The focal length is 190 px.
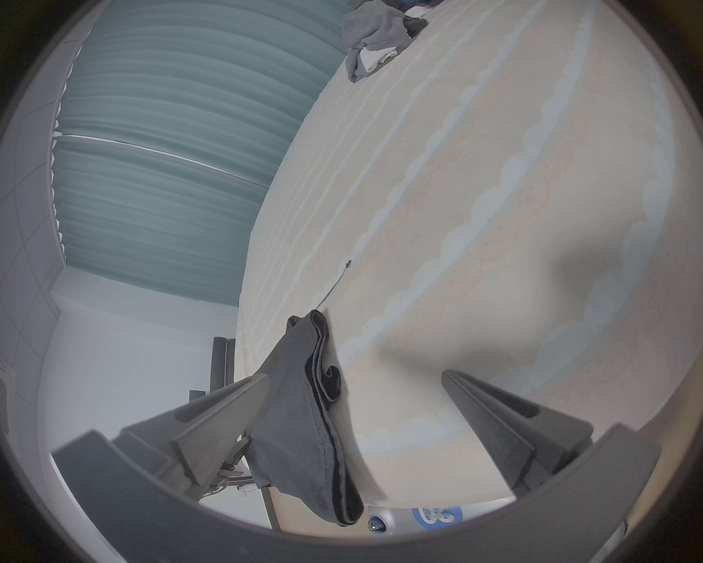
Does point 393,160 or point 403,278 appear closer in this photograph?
point 403,278

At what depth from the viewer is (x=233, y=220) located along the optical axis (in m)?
1.494

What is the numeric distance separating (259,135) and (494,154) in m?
1.613

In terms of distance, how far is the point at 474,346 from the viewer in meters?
0.081

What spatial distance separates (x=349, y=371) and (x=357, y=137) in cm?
29.8

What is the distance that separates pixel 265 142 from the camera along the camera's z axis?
3.764 ft

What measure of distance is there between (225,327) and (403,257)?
253.1cm

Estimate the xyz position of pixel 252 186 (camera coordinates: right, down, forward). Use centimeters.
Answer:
(-80.6, -79.1, 135.0)

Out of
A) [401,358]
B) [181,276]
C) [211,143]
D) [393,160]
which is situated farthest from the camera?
[181,276]

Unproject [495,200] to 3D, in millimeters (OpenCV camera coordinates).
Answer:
(80, -45, 84)

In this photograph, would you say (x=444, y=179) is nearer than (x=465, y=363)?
No

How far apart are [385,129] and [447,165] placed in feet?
0.401

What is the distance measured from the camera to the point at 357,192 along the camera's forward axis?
0.200 meters

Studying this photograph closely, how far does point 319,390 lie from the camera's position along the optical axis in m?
0.154

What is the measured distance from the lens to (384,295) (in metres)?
0.138

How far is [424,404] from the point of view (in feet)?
0.303

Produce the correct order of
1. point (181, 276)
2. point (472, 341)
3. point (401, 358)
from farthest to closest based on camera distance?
1. point (181, 276)
2. point (401, 358)
3. point (472, 341)

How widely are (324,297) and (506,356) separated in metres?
0.173

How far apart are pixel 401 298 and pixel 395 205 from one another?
0.077 m

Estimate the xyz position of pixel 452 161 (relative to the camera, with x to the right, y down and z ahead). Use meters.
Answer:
(0.072, -0.085, 0.109)

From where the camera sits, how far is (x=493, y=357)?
73mm

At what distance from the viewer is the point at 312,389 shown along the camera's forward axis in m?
0.157

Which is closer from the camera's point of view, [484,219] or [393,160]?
[484,219]
